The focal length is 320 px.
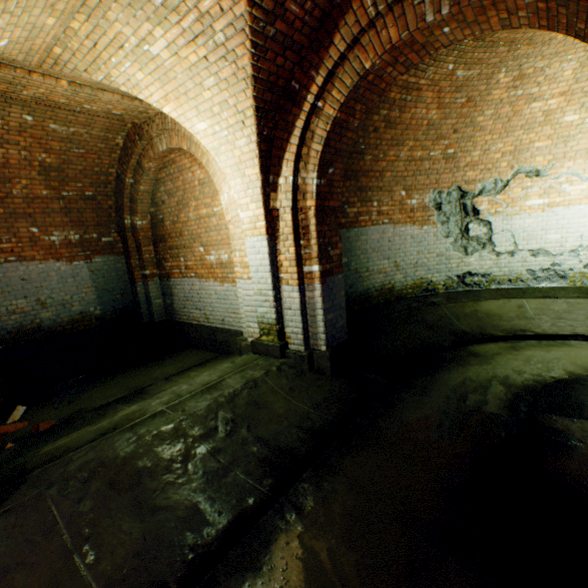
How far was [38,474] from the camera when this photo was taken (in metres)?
2.72

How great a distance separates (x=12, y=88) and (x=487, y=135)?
8.02 metres

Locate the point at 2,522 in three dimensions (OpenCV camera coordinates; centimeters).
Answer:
(-214, 168, 226)

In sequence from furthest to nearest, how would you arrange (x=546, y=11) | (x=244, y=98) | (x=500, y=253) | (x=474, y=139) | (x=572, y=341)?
(x=500, y=253) > (x=474, y=139) > (x=572, y=341) > (x=244, y=98) > (x=546, y=11)

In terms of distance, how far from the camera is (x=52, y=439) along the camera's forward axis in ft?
12.5

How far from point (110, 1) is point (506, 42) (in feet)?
17.1

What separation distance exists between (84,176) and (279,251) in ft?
16.5

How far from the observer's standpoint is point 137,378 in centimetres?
589

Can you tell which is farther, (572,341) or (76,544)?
(572,341)

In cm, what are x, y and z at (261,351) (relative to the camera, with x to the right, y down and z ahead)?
(-54, 94, 512)

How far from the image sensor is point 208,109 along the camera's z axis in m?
4.21

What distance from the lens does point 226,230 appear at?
6.05m

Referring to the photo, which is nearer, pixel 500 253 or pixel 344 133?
pixel 344 133

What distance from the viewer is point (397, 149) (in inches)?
247

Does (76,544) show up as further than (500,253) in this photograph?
No

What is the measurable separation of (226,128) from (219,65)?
0.73 metres

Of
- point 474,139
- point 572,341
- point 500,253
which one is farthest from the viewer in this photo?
point 500,253

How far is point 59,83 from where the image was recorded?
15.1 ft

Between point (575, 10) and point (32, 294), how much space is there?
8.86 meters

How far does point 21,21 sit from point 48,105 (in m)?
2.16

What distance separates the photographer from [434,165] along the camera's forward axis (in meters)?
6.75

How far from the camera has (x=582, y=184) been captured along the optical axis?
252 inches

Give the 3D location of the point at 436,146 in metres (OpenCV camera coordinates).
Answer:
(2.84, -2.93, 6.52)
